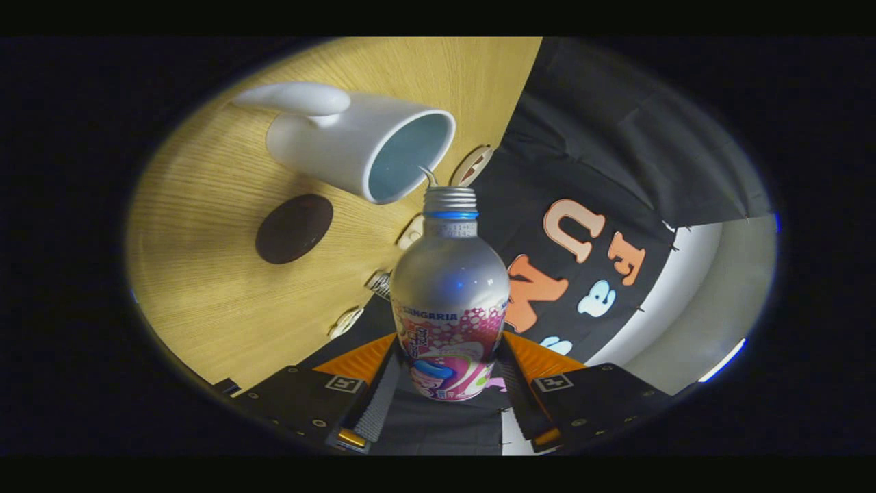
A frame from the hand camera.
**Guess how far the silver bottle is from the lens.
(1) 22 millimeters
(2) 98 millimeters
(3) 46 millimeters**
2

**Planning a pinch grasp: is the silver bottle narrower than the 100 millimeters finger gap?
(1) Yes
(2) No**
1

